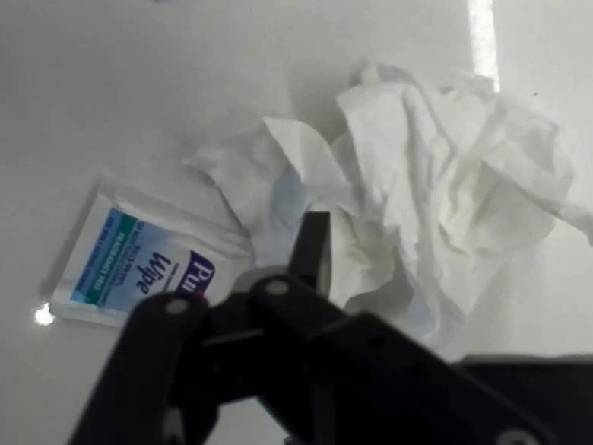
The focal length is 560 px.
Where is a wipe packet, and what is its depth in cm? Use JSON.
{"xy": [149, 252], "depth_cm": 19.8}
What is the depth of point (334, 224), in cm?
18.9
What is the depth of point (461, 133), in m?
0.186
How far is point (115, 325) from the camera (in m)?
0.205
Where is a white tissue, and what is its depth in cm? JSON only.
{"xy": [440, 181], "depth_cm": 18.3}
